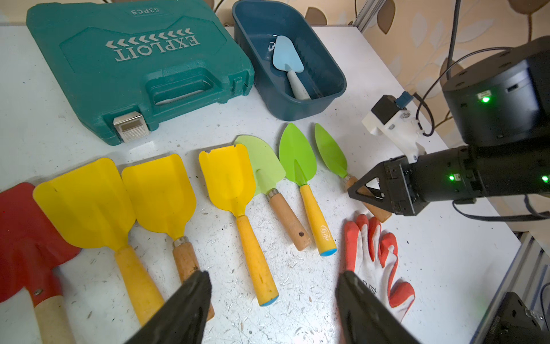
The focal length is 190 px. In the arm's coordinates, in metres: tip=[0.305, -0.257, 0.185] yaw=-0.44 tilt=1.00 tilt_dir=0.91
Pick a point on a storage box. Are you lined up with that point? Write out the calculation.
Storage box: pixel (291, 108)
Where the gripper would land, going straight down: (229, 281)
Gap right in the image: about 0.077 m
Gap up in the image: about 0.255 m
Image right, in the arm's axes = (cos(yaw), sin(yaw)) = (cos(-0.44), sin(-0.44)) = (0.905, -0.426)
Image up, in the arm's axes = (-sin(yaw), cos(yaw)) = (0.426, 0.905)
Move = gap right * image right + gap up * image up = 0.077 * (0.905, -0.426) + 0.255 * (0.426, 0.905) = (0.178, 0.198) m
New position = tip + move = (0.305, -0.257) + (0.178, 0.198) = (0.483, -0.059) m
Length of the move = sqrt(0.178^2 + 0.198^2) = 0.266 m
Lined up (within 0.02 m)? 0.266 >= 0.02, so no
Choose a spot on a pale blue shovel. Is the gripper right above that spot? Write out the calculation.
Pale blue shovel: pixel (287, 59)
Where the gripper would land, going straight down: (229, 281)
Gap right in the image: about 0.080 m
Gap up in the image: about 0.412 m
Image right, in the arm's axes = (cos(yaw), sin(yaw)) = (cos(-0.44), sin(-0.44)) = (0.905, -0.426)
Image up, in the arm's axes = (-sin(yaw), cos(yaw)) = (0.426, 0.905)
Move = gap right * image right + gap up * image up = 0.080 * (0.905, -0.426) + 0.412 * (0.426, 0.905) = (0.248, 0.339) m
New position = tip + move = (0.305, -0.257) + (0.248, 0.339) = (0.553, 0.082) m
Length of the move = sqrt(0.248^2 + 0.339^2) = 0.420 m
Lined up (within 0.02 m)? 0.420 >= 0.02, so no
